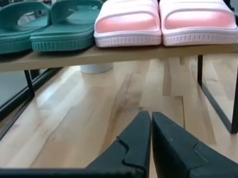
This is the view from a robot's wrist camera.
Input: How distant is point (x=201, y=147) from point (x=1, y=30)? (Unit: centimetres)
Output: 48.9 cm
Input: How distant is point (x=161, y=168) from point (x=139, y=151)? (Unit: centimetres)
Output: 2.2 cm
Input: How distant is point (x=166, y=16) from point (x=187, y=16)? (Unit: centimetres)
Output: 3.4 cm
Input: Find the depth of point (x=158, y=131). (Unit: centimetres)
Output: 8.6 cm
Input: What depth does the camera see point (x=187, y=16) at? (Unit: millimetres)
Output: 353 mm
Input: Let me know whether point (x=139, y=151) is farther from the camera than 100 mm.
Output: no
